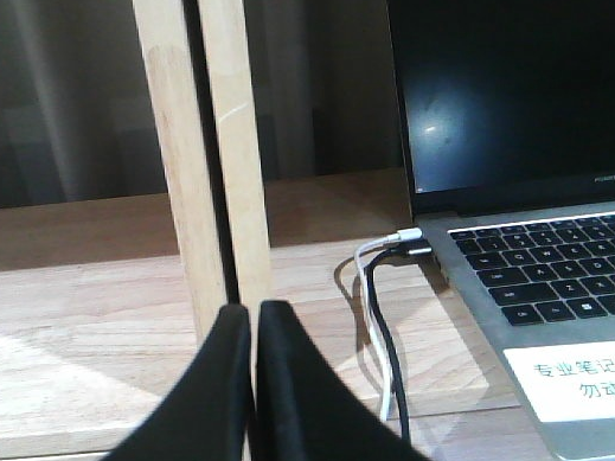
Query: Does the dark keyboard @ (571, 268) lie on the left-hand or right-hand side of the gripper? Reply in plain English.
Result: It's right for the dark keyboard @ (571, 268).
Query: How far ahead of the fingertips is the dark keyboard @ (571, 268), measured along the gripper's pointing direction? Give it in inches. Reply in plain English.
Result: Still 9 inches.
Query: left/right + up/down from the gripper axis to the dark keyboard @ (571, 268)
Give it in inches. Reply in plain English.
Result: Shift 8 inches right and 4 inches down.
